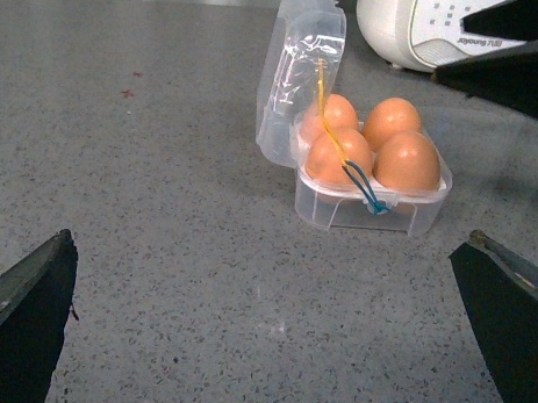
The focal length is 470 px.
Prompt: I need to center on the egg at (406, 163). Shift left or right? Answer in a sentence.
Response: To center on the egg at (406, 163), the arm must translate right.

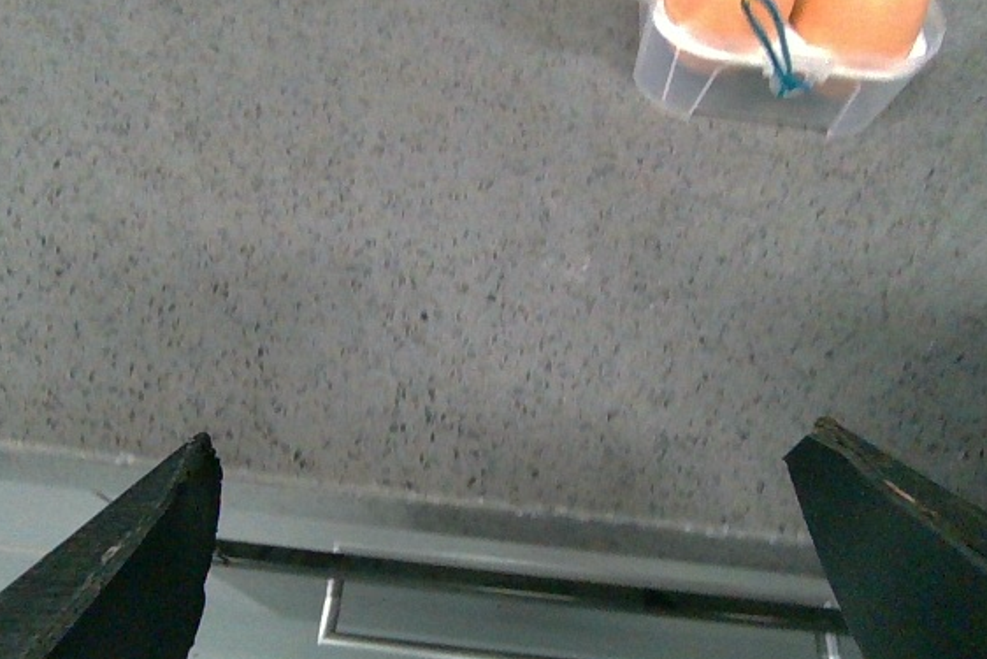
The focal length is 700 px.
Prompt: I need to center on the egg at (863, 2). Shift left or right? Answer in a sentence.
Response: To center on the egg at (863, 2), the arm must translate right.

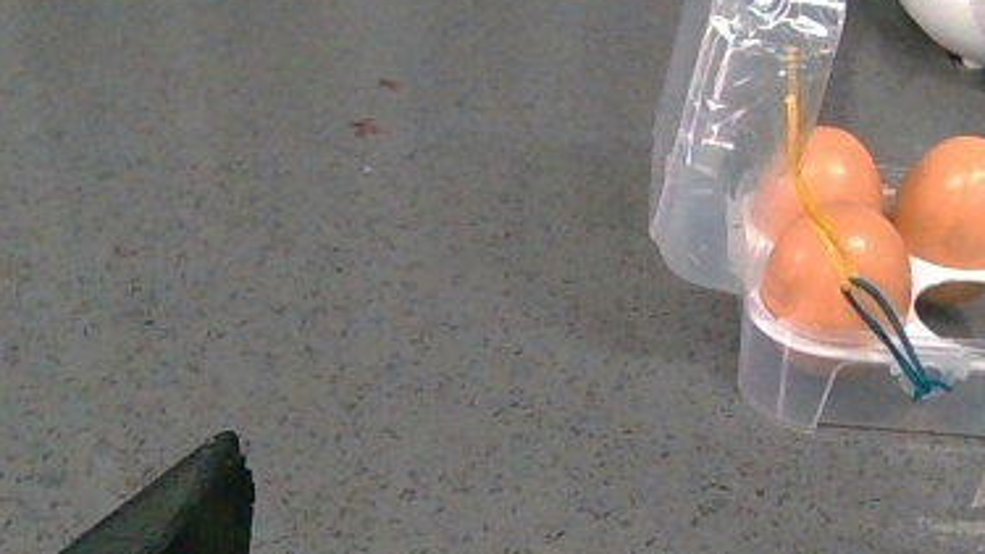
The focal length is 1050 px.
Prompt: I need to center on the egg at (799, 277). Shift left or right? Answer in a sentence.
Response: To center on the egg at (799, 277), the arm must translate right.

